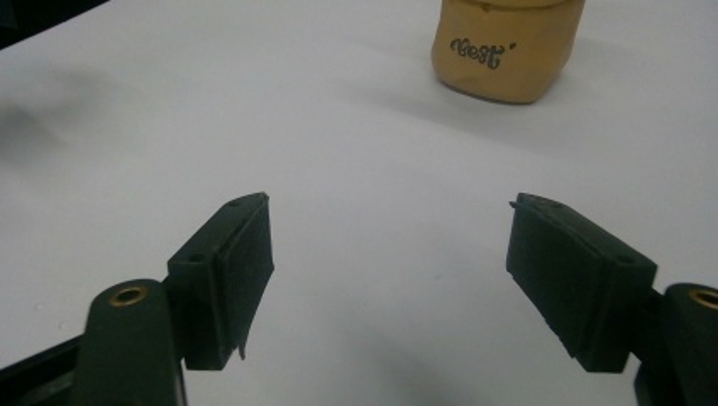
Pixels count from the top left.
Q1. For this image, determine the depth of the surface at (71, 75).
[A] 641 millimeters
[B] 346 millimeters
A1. B

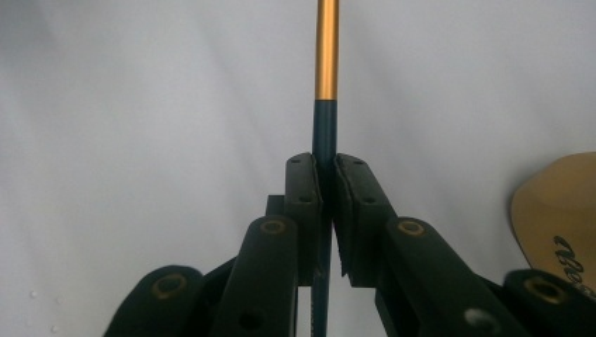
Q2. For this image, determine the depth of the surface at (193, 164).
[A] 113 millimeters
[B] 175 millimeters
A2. B

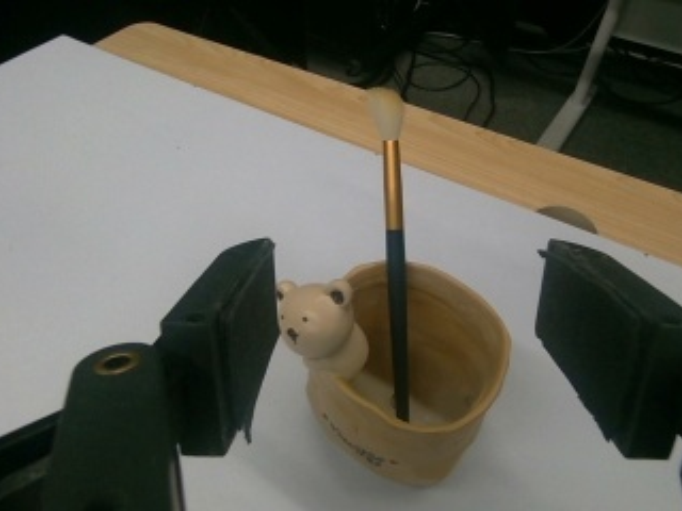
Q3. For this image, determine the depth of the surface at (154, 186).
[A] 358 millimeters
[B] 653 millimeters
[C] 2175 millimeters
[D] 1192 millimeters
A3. A

